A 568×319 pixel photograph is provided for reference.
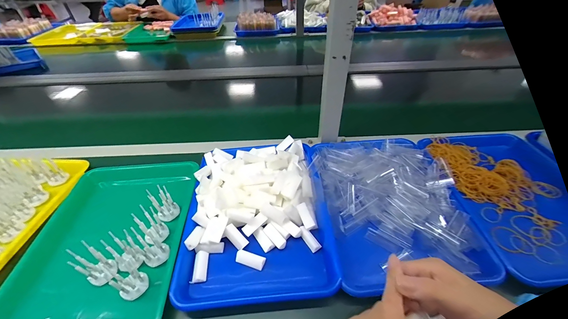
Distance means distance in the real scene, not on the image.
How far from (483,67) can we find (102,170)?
1.28 metres

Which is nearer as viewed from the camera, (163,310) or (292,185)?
(163,310)

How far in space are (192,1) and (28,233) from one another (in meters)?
1.49

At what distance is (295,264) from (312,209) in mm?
99

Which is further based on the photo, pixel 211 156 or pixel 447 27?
pixel 447 27

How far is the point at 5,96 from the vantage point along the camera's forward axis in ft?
4.87

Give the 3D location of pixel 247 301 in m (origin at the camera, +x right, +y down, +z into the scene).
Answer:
(-0.052, 0.201, 0.346)

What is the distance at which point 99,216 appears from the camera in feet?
1.58

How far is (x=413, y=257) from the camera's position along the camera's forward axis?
38.7 cm

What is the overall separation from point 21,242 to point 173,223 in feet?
0.85

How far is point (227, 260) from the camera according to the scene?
40.0 centimetres

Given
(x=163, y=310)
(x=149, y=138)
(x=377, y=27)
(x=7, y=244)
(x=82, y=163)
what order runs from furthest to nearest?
(x=377, y=27) → (x=149, y=138) → (x=82, y=163) → (x=7, y=244) → (x=163, y=310)

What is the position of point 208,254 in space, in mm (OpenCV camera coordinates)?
(-126, 158, 405)

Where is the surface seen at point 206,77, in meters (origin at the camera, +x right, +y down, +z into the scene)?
(-0.321, -0.338, 1.010)

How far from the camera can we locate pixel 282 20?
4.183ft

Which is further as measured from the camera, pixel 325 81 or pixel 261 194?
pixel 325 81

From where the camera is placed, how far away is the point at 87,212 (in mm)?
476

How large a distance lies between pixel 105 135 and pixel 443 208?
47.05 inches

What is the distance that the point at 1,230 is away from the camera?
43.4cm

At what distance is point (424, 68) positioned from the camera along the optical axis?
0.93 meters

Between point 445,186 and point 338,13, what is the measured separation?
0.36m

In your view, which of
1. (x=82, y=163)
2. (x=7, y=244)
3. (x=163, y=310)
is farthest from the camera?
(x=82, y=163)

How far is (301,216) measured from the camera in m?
0.42
